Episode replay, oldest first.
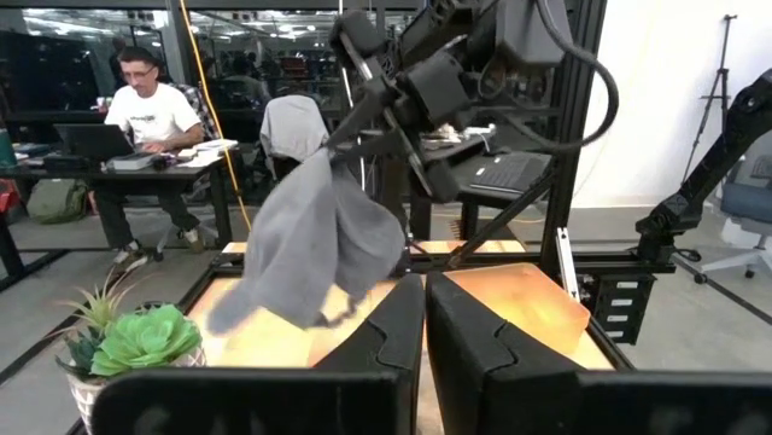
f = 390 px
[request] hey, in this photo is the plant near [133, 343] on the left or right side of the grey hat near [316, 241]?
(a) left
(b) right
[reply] a
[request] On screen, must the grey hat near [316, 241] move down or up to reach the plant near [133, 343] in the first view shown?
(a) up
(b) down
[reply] b
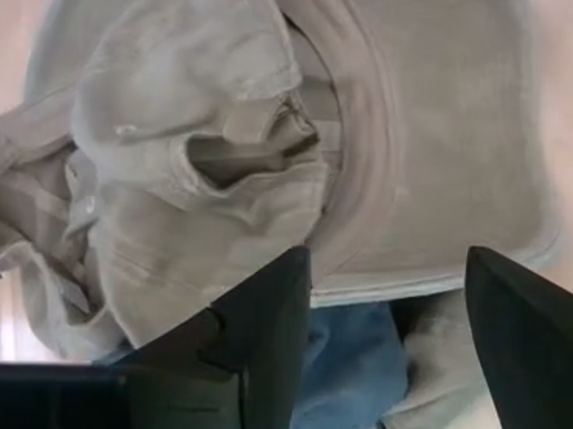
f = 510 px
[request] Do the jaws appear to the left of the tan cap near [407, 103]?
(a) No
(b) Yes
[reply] b
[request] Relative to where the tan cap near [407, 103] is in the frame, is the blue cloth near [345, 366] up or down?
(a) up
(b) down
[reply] b
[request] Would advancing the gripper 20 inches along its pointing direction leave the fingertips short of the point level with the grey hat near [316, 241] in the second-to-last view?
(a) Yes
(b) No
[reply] b
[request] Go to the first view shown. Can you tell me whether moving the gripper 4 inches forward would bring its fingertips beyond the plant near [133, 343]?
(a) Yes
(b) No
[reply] b
